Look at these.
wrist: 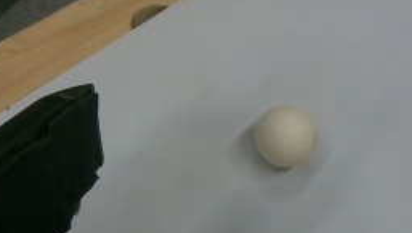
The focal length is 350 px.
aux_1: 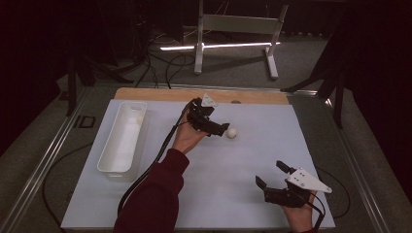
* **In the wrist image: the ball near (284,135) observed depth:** 21.2 cm
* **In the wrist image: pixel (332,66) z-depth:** 28.3 cm
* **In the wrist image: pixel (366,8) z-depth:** 32.0 cm
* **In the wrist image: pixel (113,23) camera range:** 35.3 cm
